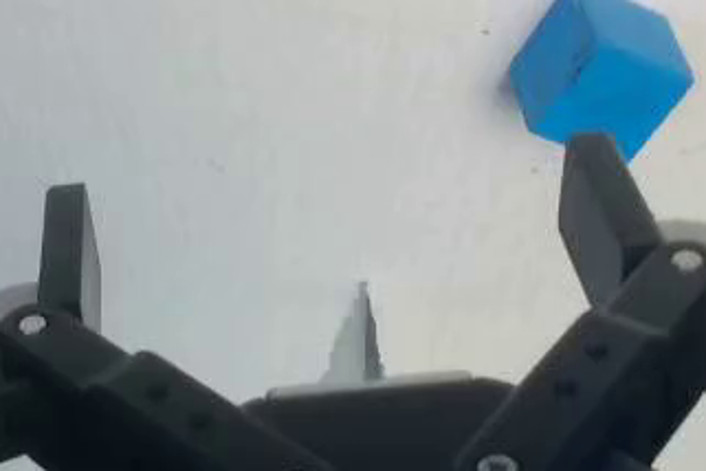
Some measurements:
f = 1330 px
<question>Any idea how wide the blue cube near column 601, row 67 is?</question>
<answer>6.7 centimetres.</answer>
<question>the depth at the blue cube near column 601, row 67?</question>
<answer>54.1 centimetres.</answer>
